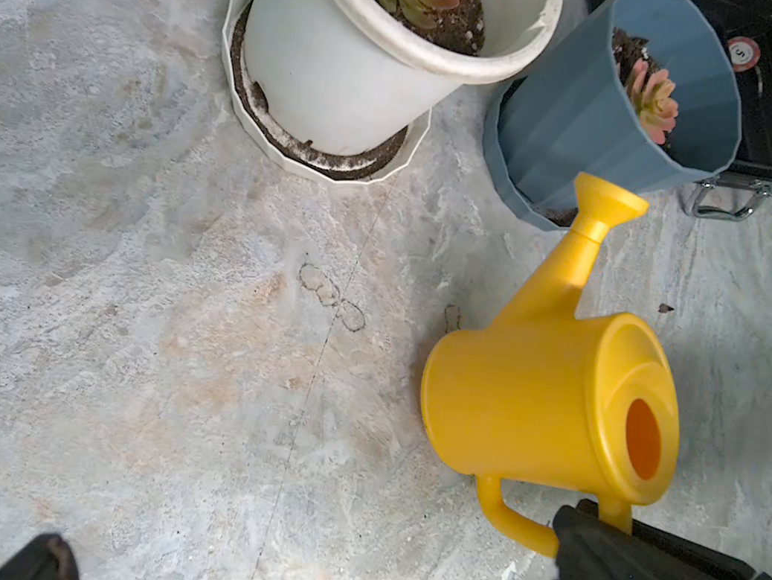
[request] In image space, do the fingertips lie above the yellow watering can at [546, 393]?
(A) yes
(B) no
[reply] (B) no
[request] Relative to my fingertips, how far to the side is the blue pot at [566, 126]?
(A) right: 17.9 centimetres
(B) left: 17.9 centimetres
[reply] (A) right: 17.9 centimetres
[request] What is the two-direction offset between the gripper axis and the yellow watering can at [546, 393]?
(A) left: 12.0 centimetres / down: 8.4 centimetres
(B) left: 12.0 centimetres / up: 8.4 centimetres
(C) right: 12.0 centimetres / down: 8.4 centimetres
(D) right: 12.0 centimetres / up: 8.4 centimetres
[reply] (C) right: 12.0 centimetres / down: 8.4 centimetres
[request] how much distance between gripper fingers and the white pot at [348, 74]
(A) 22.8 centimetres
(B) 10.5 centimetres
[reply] (A) 22.8 centimetres
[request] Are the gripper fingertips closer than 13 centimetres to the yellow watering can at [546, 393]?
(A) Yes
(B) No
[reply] (B) No
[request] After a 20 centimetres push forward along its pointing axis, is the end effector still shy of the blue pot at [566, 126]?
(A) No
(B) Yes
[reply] (B) Yes
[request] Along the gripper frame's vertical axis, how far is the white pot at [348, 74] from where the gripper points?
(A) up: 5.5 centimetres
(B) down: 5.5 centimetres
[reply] (A) up: 5.5 centimetres
